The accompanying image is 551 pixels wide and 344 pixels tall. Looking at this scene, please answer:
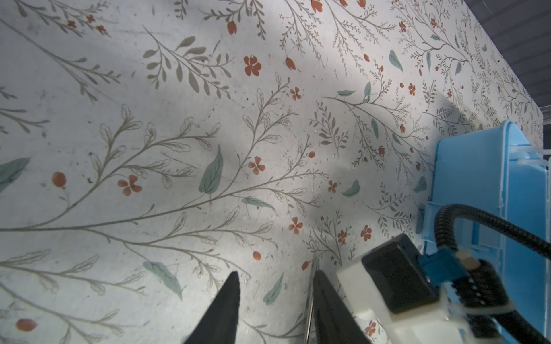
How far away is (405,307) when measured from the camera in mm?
105

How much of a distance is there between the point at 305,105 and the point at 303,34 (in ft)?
0.219

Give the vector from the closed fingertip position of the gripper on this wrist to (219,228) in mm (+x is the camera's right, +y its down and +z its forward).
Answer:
(-42, -11, 53)

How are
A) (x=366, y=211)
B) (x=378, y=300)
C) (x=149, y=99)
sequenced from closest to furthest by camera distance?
(x=378, y=300) < (x=149, y=99) < (x=366, y=211)

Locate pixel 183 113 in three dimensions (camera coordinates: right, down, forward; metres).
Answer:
(-0.067, -0.040, 0.140)

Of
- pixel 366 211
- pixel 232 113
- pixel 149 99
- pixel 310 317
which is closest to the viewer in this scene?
pixel 149 99

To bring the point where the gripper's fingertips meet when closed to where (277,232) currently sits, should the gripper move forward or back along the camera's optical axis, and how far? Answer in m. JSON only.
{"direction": "forward", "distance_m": 0.074}

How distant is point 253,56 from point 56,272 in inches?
7.40

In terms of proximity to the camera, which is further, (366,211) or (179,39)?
(366,211)

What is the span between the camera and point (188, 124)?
0.141 meters

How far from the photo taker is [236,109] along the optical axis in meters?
0.157

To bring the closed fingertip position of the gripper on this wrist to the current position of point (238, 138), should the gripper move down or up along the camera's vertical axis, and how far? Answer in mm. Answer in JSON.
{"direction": "up", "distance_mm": 76}

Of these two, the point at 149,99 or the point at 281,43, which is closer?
the point at 149,99

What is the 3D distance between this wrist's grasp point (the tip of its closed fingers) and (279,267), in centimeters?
7.8

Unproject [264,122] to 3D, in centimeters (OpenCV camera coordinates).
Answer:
(-1.0, -4.0, 16.8)

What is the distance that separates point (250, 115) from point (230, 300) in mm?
126

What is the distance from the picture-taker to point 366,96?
0.228m

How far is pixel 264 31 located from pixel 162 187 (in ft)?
0.490

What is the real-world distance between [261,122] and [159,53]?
8.5cm

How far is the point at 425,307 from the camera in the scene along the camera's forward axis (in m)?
0.103

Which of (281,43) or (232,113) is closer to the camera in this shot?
(232,113)

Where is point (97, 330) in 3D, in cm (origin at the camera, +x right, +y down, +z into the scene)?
(-10.5, 8.7, 11.3)

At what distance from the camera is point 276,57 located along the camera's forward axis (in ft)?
0.579

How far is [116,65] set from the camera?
0.124m

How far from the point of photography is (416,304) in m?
0.104

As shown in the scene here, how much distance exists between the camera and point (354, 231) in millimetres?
208

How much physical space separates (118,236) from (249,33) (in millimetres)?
172
